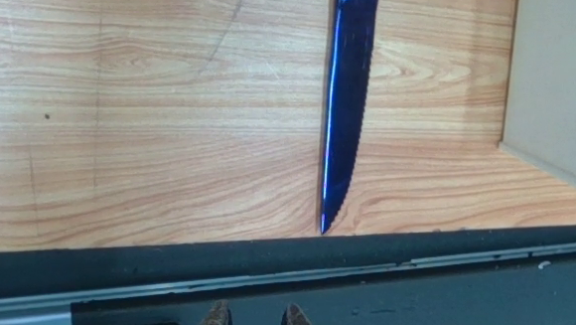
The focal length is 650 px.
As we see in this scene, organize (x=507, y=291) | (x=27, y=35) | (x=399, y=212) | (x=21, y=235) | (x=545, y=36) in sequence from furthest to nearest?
(x=507, y=291) > (x=399, y=212) > (x=545, y=36) > (x=21, y=235) > (x=27, y=35)

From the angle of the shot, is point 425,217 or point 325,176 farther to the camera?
point 425,217

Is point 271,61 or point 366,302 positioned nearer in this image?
point 271,61

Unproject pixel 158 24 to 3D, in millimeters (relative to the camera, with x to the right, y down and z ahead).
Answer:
(-53, -55, 265)

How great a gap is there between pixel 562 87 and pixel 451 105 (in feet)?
0.164

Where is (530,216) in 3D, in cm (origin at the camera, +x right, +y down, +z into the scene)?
(13.2, 3.0, 35.7)

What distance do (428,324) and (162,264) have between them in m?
0.152

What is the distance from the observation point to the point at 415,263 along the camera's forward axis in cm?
35.1

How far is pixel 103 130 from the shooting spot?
0.269 metres

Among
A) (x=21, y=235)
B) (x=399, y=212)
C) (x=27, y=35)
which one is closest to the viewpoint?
(x=27, y=35)

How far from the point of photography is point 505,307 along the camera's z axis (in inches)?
14.48

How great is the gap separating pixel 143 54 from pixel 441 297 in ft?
0.668

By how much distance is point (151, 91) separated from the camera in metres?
0.271

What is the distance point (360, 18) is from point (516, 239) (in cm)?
16.3

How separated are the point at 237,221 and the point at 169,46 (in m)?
0.085

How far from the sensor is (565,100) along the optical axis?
29.1 centimetres

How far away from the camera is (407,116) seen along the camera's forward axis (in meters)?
0.313

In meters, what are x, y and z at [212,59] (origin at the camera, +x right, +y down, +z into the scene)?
(-0.032, -0.043, 0.275)

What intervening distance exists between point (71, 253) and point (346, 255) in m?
0.137

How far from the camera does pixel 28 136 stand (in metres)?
0.260

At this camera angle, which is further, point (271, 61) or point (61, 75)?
point (271, 61)

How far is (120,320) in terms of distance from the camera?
11.52 inches

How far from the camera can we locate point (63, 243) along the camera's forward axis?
0.277 meters
